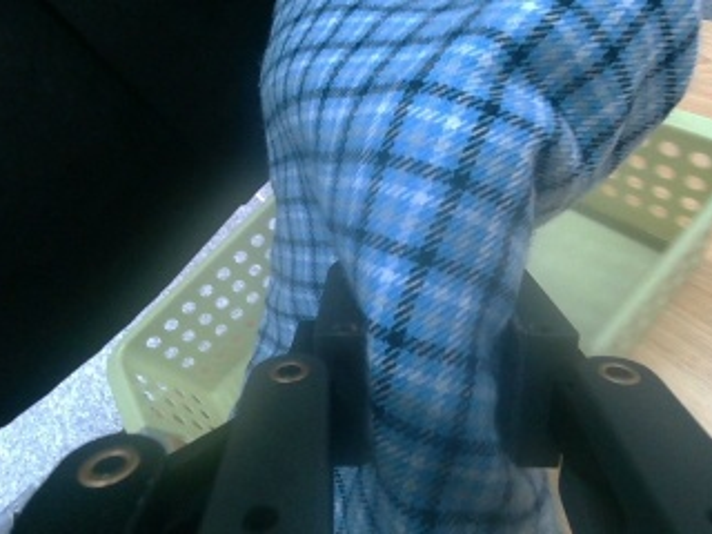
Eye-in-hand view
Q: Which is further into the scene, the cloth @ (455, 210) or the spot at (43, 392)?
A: the spot at (43, 392)
